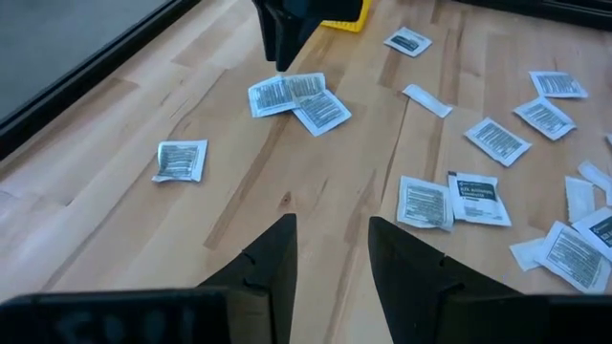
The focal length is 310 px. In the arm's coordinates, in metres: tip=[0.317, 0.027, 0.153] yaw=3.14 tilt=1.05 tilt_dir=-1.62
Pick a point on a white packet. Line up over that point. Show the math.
White packet: at (568, 256)
Spot straight below the gripper: (308, 333)
Gap right in the image: about 0.222 m
Gap up in the image: about 0.060 m
Image right, in the arm's axes = (cos(yaw), sin(yaw)) = (cos(3.14), sin(3.14)) = (-1.000, 0.002)
Image up, in the arm's axes = (-sin(yaw), cos(yaw)) = (-0.002, -1.000)
Move = gap right * image right + gap up * image up = 0.222 * (-1.000, 0.002) + 0.060 * (-0.002, -1.000) = (-0.222, -0.060) m
Target = tip + move = (0.317, 0.027) + (-0.222, -0.060) = (0.095, -0.033) m
Length of the move = sqrt((-0.222)^2 + (-0.060)^2) = 0.230 m
Lined up before the move (within 0.02 m)? 0.230 >= 0.02, so no
